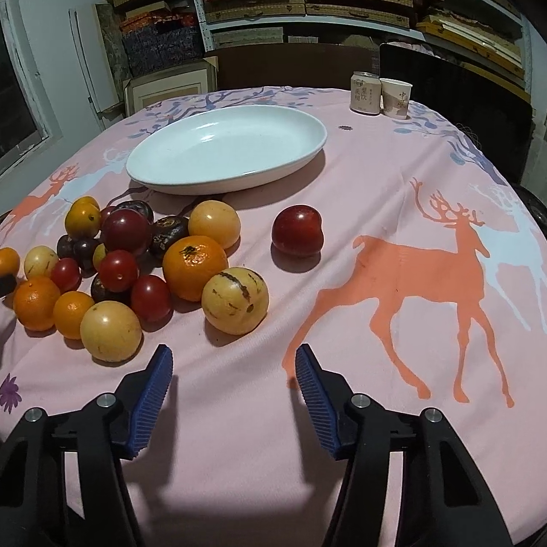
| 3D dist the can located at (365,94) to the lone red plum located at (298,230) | 44.9 centimeters |
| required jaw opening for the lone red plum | 3.6 centimeters |
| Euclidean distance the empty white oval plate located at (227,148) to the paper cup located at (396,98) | 38.5 centimeters |
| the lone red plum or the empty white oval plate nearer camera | The lone red plum |
